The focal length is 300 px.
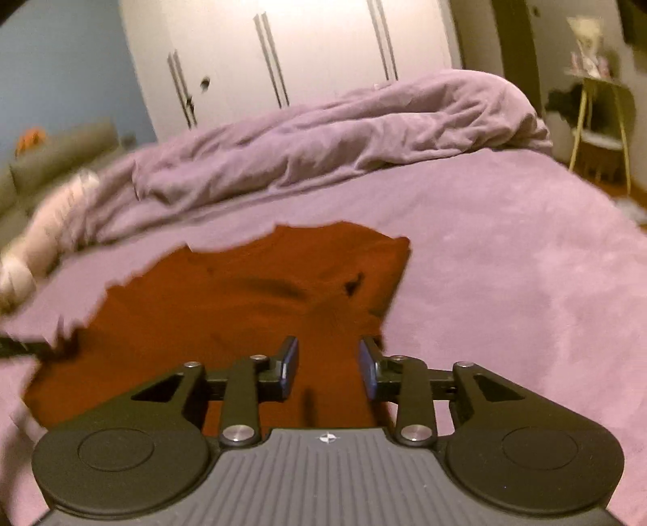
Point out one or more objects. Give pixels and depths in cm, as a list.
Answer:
- crumpled blanket [344, 134]: 57.3 cm

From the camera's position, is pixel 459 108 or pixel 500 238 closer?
pixel 500 238

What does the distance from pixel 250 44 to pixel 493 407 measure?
95.63 inches

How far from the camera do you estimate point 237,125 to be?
903 millimetres

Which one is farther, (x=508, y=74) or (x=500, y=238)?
(x=508, y=74)

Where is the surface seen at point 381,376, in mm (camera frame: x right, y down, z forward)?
(18, 33, 93)

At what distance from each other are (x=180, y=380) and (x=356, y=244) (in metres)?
0.288

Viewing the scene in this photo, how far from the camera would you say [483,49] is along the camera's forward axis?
2.543 meters

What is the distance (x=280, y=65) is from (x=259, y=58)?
17.6 centimetres

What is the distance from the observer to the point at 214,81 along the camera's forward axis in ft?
6.151

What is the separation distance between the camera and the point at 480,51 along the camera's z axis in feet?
8.448

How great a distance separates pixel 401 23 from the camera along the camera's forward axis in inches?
57.76

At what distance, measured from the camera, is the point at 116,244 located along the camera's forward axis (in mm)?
697

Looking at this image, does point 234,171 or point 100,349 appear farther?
point 234,171

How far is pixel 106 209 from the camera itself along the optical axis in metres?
0.721

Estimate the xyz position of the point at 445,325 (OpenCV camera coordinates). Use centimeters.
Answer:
(9.7, 4.3, 23.2)

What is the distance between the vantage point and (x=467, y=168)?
47.8 centimetres

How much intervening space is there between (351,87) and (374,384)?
2.200m
